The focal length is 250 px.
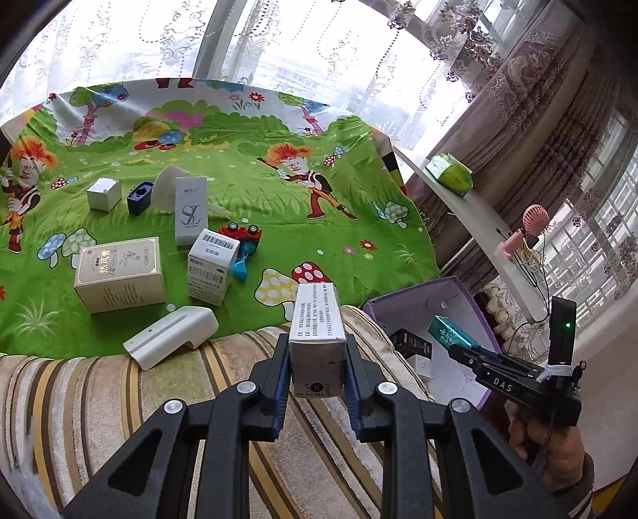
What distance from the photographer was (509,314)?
51.01 inches

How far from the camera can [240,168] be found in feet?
1.445

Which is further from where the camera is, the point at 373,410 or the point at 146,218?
the point at 146,218

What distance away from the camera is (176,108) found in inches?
16.27

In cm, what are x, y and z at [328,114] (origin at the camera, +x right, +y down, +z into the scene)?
(4.0, -45.9, 59.0)

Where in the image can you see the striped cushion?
(99, 399)

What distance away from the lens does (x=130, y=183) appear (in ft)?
1.004

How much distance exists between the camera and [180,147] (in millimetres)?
417

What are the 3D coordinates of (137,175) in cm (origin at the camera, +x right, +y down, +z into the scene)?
(-31.1, -17.7, 32.4)

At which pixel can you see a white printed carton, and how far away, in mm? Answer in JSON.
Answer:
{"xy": [318, 323], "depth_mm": 112}

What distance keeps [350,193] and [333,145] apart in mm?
152

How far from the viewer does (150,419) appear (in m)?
0.054

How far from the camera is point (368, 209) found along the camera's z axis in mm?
477

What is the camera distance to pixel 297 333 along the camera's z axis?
10.4cm

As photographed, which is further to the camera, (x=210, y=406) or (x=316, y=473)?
(x=316, y=473)

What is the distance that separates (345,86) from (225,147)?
455 millimetres

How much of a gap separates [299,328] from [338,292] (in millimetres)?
234

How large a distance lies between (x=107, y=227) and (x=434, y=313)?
2.210 feet

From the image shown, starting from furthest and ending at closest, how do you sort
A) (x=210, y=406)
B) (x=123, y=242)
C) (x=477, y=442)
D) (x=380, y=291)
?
(x=380, y=291), (x=123, y=242), (x=210, y=406), (x=477, y=442)
